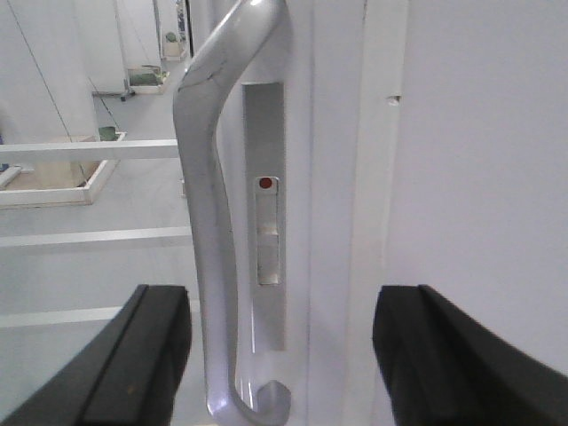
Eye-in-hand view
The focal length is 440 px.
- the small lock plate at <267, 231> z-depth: 30.2 centimeters
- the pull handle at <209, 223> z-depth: 24.7 centimeters
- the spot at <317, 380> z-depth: 35.5 centimeters
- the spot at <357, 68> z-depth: 26.5 centimeters
